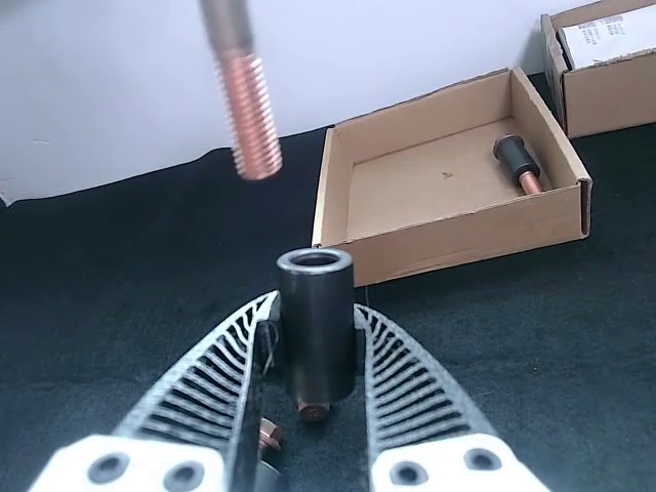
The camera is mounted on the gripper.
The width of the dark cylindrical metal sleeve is 2 centimetres.
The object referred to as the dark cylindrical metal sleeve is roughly 4 centimetres long.
